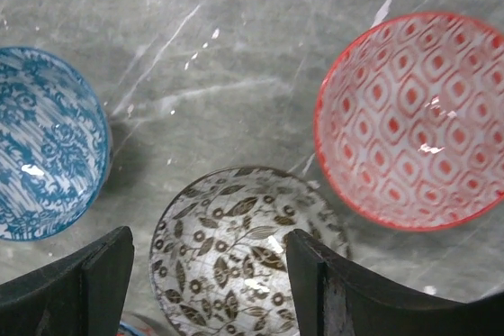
Tapping the blue bowl located at (13, 141) on its right edge sends it which way, toward the centre or away from the centre of the image?
1: toward the centre 2: away from the centre
-> 2
If you kept only the pixel columns with index above width / 2, would the pink-red bowl located at (414, 119) still be visible?
1: no 2: yes
-> 2
